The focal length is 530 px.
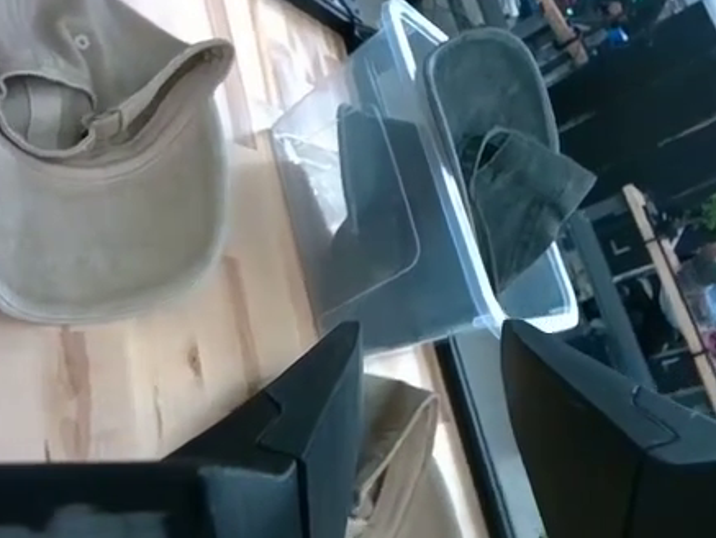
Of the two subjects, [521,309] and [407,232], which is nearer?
[407,232]

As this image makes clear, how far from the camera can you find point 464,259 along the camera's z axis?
319mm

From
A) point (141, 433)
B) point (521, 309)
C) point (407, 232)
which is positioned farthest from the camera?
point (521, 309)

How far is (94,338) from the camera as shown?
0.280 metres

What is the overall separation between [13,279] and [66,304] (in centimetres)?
2.9

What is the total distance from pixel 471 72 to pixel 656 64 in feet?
13.789

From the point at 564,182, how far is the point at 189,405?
342 mm

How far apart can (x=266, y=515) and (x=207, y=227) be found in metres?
0.283

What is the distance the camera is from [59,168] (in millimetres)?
286

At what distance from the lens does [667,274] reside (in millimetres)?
2461

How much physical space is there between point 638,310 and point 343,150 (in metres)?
2.970

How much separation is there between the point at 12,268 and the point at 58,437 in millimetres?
79

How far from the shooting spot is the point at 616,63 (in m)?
3.905

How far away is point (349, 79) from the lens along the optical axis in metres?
0.400

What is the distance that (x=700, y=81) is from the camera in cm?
362.4

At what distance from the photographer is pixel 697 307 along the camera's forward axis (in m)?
2.499

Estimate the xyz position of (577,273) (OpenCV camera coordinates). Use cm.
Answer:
(123.5, 2.3, 293.1)

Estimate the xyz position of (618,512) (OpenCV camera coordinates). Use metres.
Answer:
(0.031, 0.029, 0.063)

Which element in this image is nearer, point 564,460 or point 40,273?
point 564,460

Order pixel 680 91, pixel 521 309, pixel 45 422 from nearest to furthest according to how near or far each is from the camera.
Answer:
1. pixel 45 422
2. pixel 521 309
3. pixel 680 91

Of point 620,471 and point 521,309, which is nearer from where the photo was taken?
point 620,471

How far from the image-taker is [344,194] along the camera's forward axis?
403mm

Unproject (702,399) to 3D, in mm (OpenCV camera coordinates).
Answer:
(1707, 647, 2540)
